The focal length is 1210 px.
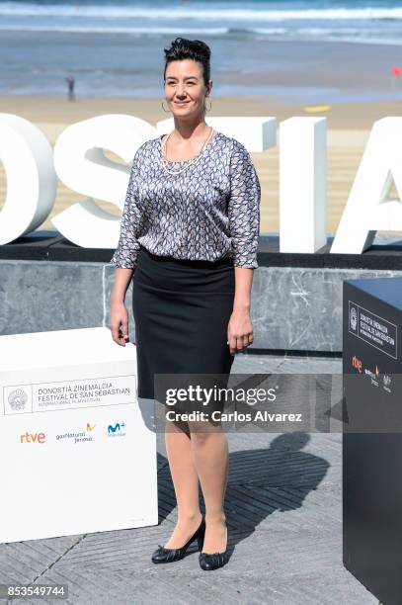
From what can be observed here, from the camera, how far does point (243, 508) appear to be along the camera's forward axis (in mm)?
5734

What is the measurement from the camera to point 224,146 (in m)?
4.79

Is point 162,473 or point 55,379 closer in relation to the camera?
point 55,379

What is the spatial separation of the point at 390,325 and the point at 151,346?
120 cm

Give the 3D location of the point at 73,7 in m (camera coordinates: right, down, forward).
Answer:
(-8.31, -19.22, 78.81)

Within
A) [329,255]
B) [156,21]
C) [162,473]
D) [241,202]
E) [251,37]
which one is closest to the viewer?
[241,202]

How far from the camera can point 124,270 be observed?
16.8ft

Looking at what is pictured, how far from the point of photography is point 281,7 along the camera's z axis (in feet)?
240

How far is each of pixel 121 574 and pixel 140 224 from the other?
4.77 ft

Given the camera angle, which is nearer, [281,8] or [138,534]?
[138,534]

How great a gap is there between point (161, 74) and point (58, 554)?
37727mm

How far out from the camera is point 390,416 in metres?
4.30

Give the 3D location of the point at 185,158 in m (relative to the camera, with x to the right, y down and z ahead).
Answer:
(-0.06, -0.57, 4.83)

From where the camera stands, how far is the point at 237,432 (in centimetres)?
686

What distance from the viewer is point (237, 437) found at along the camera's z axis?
22.2 feet

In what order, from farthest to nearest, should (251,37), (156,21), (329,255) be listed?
(156,21)
(251,37)
(329,255)

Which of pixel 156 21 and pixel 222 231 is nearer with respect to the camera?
pixel 222 231

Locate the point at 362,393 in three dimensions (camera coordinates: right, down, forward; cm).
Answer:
(60, 34, 452)

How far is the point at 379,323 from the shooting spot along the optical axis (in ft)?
14.1

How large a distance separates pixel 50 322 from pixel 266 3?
69.7 metres

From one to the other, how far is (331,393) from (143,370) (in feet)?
9.45

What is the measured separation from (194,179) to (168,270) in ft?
1.32

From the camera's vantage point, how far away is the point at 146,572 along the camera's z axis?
16.5ft
